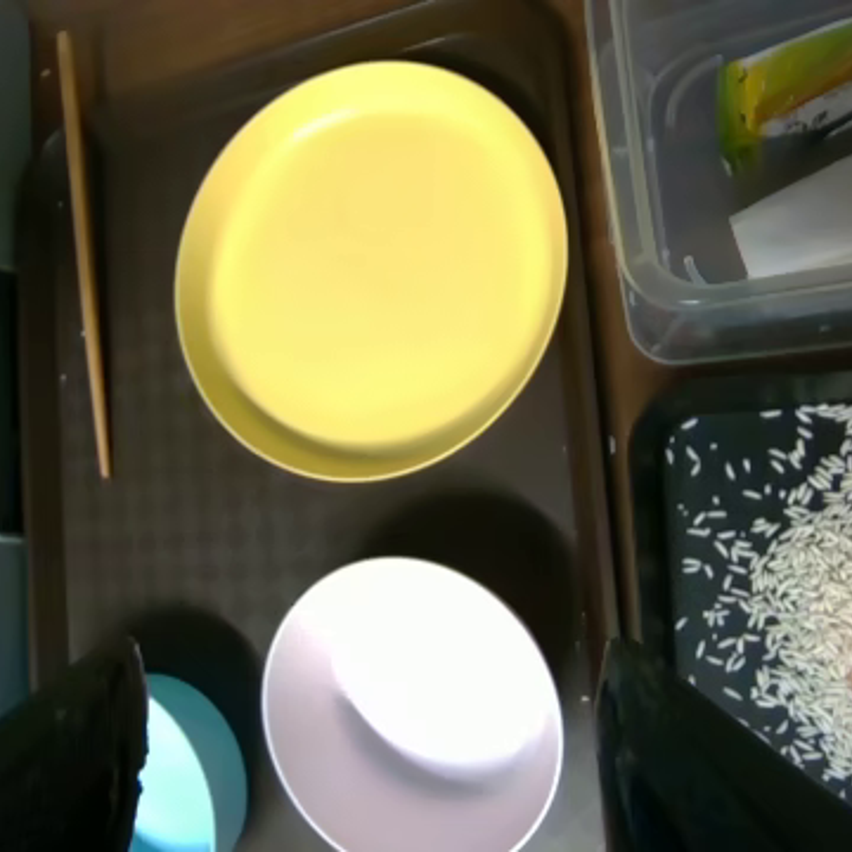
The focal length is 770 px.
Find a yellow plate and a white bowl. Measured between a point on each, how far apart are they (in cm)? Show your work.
Yellow plate: at (372, 270), depth: about 35.2 cm
White bowl: at (412, 723), depth: about 32.8 cm
Gap across the image: about 19.8 cm
Depth gap = 35.2 - 32.8 = 2.4 cm
Distance = sqrt(gap across the image^2 + depth gap^2) = sqrt(19.8^2 + 2.4^2) = 19.9 cm
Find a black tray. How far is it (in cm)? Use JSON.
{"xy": [183, 547], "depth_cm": 38.7}
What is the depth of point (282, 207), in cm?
37.1
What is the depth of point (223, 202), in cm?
37.4
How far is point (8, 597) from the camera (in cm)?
40.3
